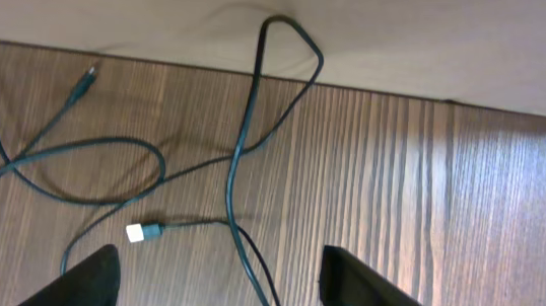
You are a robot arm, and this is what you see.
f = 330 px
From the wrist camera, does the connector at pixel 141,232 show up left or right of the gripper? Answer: left
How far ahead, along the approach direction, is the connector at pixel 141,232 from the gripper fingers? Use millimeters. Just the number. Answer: 154
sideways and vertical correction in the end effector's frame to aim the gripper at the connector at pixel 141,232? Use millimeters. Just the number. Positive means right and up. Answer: -73, -119
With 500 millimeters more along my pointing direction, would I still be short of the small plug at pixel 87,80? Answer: nope
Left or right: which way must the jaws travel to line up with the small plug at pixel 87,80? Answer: left
